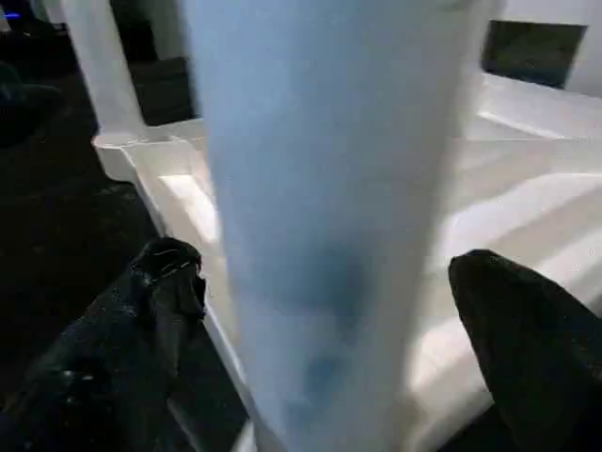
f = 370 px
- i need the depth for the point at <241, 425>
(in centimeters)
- 17.8cm from the camera.
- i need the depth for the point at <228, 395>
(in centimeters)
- 19.1cm from the camera.
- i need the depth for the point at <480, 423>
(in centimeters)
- 17.6cm from the camera.
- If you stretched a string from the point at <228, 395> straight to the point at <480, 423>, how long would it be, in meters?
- Just about 0.125m.
